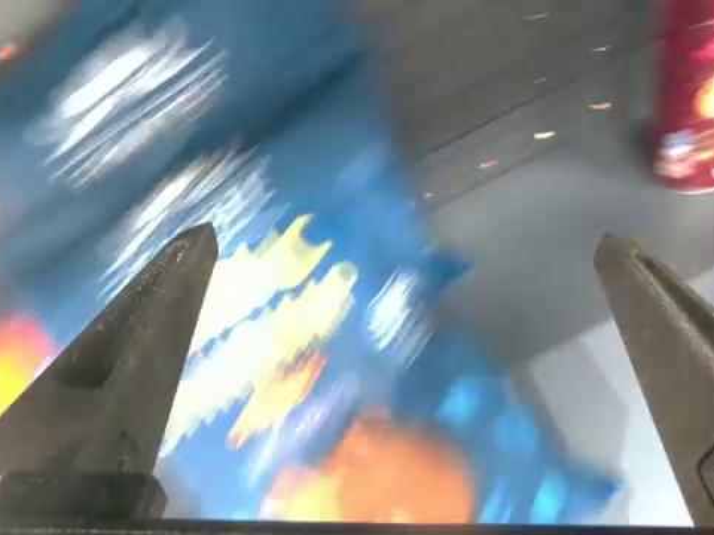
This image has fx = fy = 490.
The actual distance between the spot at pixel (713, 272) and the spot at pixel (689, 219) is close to 4.5cm.
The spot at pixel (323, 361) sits 16.9cm from the camera.
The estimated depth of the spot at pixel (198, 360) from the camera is 17.3cm.
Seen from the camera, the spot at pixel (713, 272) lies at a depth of 30.1cm.
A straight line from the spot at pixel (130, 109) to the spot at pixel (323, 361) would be 12.7cm long.
